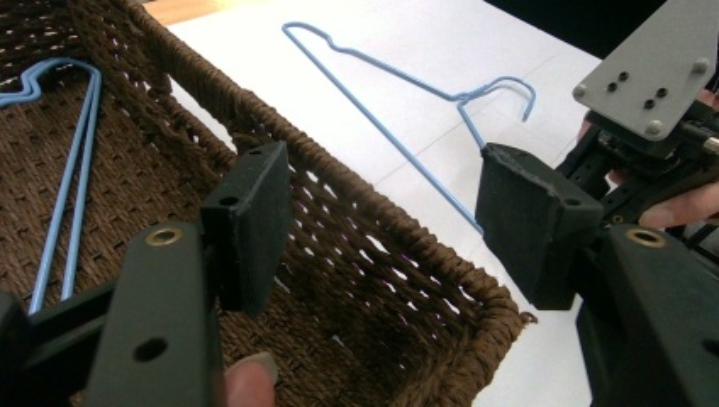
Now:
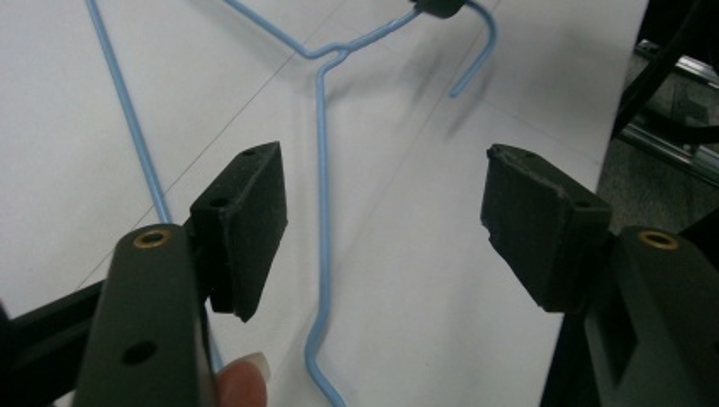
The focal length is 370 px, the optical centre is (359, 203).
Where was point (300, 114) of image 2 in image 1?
[446, 127]
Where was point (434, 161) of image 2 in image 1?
hidden
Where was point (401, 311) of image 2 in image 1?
hidden
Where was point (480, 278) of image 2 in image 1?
hidden
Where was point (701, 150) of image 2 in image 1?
out of view
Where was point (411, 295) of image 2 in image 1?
hidden
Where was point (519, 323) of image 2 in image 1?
hidden
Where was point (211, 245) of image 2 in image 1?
on the gripper
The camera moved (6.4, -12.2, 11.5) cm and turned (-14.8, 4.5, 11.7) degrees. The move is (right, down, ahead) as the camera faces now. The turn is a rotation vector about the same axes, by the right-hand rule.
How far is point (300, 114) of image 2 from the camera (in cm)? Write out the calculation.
Same point in image 1: (446, 127)
Lens distortion: small
With the camera's turn undone = (446, 127) rotated by (14.8, -4.5, -11.7) degrees = (394, 7)
Shift in y = 7 - 114 = -107 px
Pixels from centre = 7 - 203 = -196 px
Depth = (focal length × move down - pixels from centre × move ahead) / shift = (370 × (-12.2) - (-196) × 11.5) / (-107) = (-4514 - (-2254)) / (-107) = -2260 / (-107) = 21.1 cm
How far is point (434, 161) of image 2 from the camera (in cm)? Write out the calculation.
Same point in image 1: hidden, so can't triangulate
Depth by eye ≈ 21.0 cm
